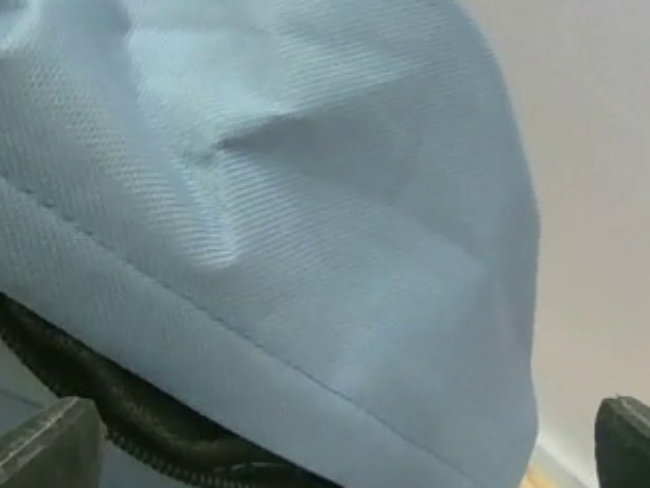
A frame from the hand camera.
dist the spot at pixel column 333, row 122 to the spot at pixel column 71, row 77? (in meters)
Around 0.057m
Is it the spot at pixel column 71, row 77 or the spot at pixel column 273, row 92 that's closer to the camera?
The spot at pixel column 71, row 77
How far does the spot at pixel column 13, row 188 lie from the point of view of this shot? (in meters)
Around 0.150m
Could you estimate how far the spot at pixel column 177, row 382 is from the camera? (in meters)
Around 0.166m
